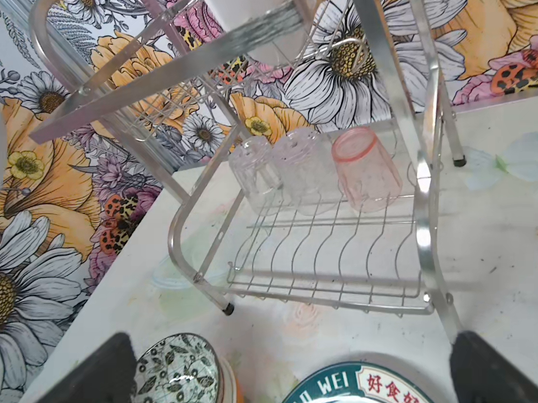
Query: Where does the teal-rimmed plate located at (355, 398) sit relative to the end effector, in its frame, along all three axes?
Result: 65 mm to the right / 250 mm down / 128 mm forward
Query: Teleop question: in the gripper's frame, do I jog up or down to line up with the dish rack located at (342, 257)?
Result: down
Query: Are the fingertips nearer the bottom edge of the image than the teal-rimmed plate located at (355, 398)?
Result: no
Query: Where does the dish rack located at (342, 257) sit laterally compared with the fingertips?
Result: 72 mm to the right
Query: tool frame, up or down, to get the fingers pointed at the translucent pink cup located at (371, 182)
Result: down
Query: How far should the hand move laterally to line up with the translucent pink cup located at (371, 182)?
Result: 96 mm to the right
